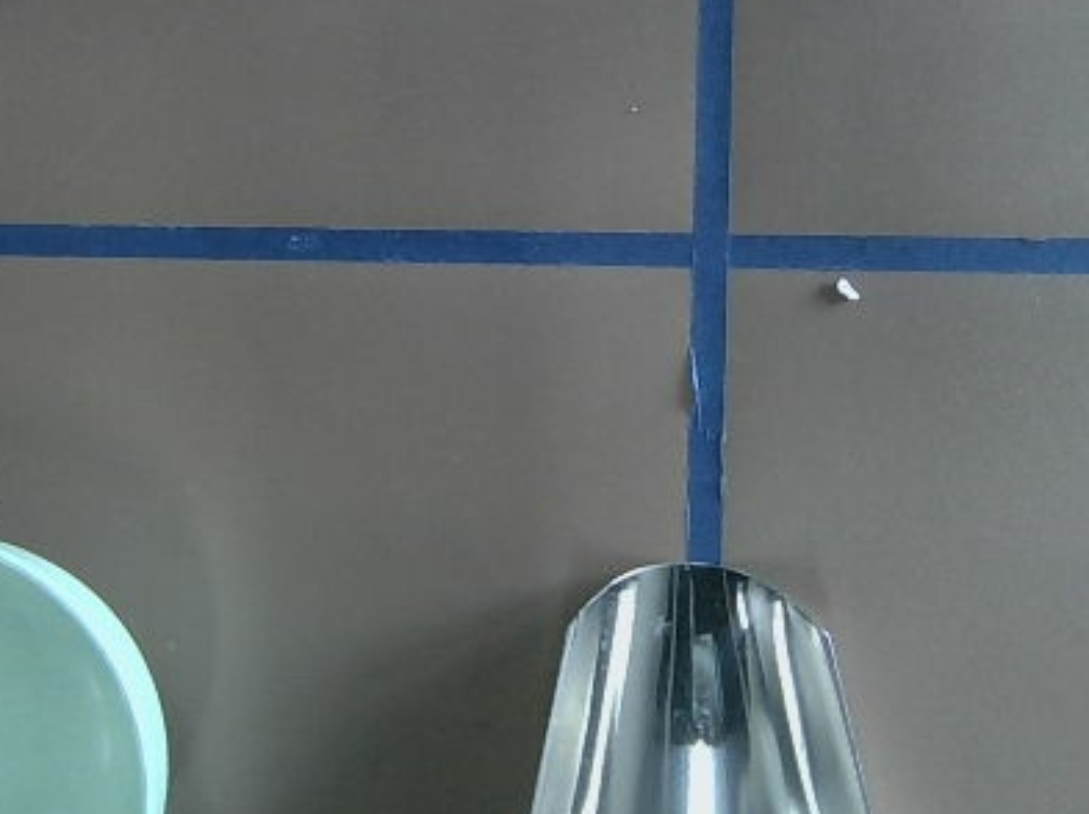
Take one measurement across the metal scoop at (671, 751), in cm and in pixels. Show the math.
Physical size: about 8.3 cm
Edges: (544, 751), (854, 751)
Apparent size = 854 - 544 = 310 px
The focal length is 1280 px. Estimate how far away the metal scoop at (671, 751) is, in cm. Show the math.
Depth = focal length * physical size / apparent size = 1280 * 8.3 / 310 = 34.3 cm
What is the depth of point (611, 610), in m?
0.35
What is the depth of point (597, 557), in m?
0.37
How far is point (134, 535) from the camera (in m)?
0.39
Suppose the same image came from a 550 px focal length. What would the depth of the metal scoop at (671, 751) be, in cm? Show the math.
Depth = focal length * physical size / apparent size = 550 * 8.3 / 310 = 14.7 cm
